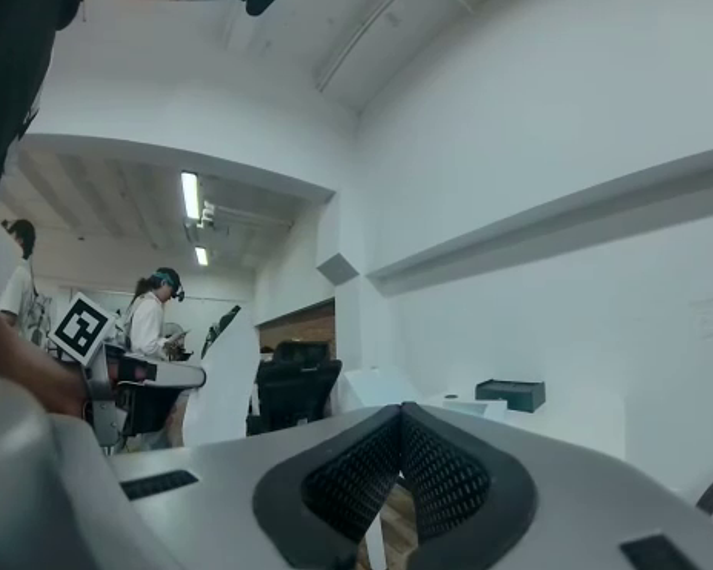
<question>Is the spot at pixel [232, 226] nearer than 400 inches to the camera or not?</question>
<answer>yes</answer>
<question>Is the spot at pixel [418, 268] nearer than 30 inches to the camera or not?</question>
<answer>no</answer>
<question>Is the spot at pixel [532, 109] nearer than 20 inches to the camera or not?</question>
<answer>no</answer>
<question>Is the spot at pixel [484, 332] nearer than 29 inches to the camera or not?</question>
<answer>no</answer>
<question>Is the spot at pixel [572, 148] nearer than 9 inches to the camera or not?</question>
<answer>no</answer>
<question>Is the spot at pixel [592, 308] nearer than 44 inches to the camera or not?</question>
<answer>yes</answer>
